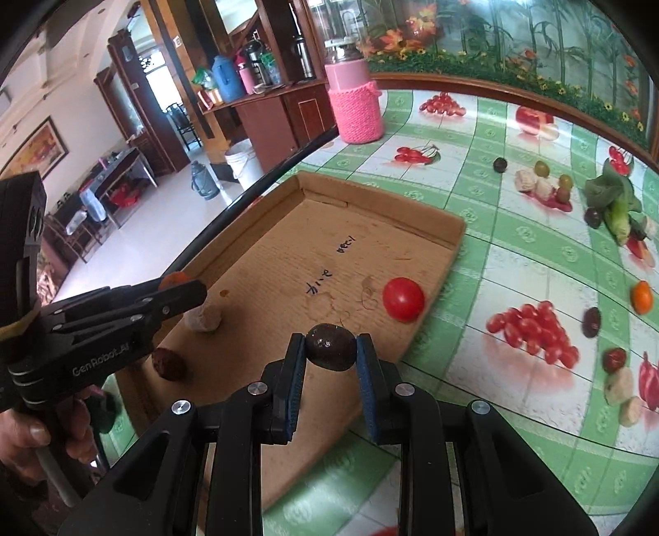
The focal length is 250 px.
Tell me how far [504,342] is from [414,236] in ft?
0.41

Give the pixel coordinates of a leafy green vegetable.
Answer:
[611,195]

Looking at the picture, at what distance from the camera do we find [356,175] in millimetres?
320

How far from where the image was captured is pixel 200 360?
19.6 centimetres

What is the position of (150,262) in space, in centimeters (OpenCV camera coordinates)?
(-144.8, -10.4, 171.5)

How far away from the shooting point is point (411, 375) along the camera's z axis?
0.516 feet

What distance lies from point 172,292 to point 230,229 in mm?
129

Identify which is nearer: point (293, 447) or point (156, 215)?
point (293, 447)

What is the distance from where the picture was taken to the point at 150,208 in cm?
244.1

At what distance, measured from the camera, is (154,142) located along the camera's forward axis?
8.483 feet

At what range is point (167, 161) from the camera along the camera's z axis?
2867 millimetres

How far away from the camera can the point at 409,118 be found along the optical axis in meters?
0.41

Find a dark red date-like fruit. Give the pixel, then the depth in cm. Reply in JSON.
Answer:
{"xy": [168, 363], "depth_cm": 17.9}

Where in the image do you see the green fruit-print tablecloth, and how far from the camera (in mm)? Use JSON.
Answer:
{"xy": [486, 231], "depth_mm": 214}

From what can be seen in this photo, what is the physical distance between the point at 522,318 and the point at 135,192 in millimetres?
4308

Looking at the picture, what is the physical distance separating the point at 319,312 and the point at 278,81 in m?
1.58

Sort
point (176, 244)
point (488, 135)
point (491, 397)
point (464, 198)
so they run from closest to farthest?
1. point (491, 397)
2. point (464, 198)
3. point (488, 135)
4. point (176, 244)

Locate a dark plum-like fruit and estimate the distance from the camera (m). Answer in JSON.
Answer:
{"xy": [330, 346], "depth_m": 0.114}

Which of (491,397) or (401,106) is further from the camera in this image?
(401,106)

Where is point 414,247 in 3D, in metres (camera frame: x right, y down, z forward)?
(0.079, -0.025, 0.220)

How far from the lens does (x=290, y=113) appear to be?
1.19 meters
